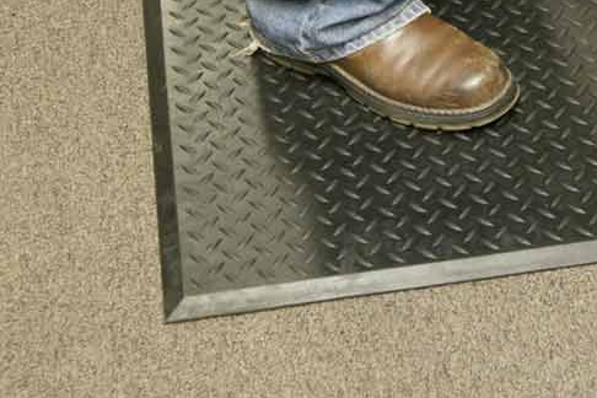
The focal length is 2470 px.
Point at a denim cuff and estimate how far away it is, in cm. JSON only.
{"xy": [360, 42], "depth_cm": 267.1}
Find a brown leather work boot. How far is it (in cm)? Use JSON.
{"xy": [420, 75], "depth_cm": 266.2}
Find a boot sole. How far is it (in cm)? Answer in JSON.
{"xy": [404, 108], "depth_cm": 267.8}
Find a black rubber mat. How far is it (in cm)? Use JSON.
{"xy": [586, 60], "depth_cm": 277.9}
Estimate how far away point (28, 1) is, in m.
2.90
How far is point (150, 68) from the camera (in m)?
2.79
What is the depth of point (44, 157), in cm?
268.3
